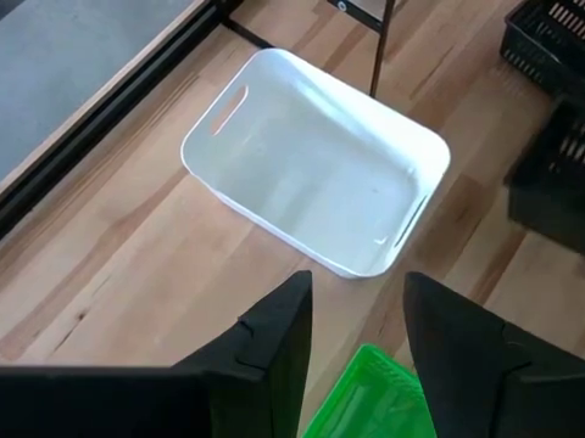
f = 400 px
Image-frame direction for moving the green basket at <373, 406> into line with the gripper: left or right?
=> left
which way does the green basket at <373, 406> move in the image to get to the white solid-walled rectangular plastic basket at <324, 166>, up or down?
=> up
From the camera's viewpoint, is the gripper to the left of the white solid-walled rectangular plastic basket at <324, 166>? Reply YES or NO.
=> NO
